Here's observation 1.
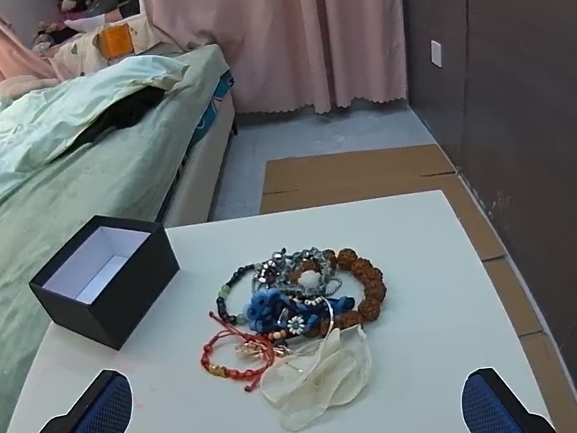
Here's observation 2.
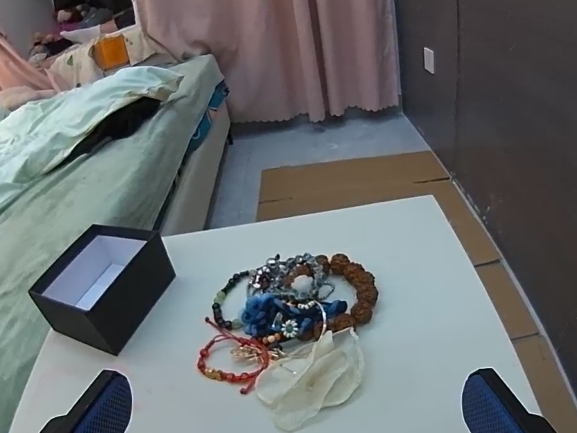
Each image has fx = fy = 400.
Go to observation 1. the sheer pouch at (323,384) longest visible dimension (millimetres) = 82
